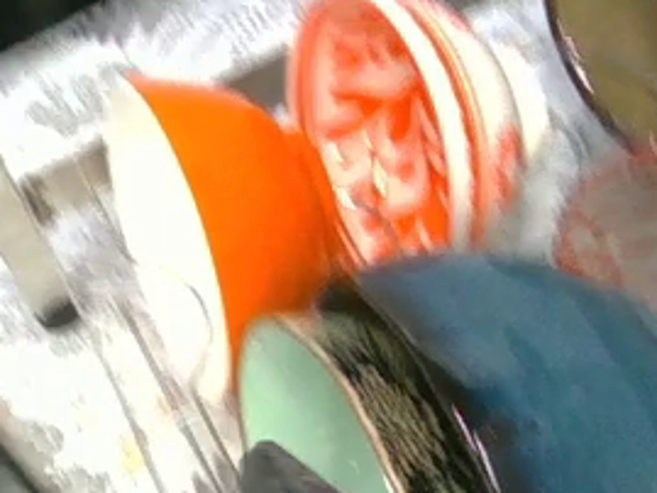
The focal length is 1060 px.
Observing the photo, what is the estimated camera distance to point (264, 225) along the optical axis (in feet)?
1.078

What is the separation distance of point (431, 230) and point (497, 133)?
3.9 centimetres

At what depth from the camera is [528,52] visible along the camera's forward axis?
51.9 centimetres

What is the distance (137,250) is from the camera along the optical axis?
422 mm

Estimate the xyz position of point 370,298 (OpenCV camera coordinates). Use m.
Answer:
(0.009, 0.014, 0.277)

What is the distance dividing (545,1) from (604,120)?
52 mm

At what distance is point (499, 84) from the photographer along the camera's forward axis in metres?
0.369

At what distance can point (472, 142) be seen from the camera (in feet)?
1.146

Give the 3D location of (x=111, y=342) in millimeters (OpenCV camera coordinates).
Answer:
(-96, 42, 460)

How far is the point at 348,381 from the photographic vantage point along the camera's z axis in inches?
10.32

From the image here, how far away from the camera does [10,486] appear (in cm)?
9.5

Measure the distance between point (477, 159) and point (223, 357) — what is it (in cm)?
10.0

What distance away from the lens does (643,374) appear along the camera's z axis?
0.268 metres

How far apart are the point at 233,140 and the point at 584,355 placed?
0.419ft

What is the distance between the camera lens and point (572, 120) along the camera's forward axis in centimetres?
48.5

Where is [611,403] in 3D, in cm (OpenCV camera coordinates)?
(6.2, 3.6, 25.8)

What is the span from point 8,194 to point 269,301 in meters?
0.145

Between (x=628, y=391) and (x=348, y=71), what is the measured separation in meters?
0.165
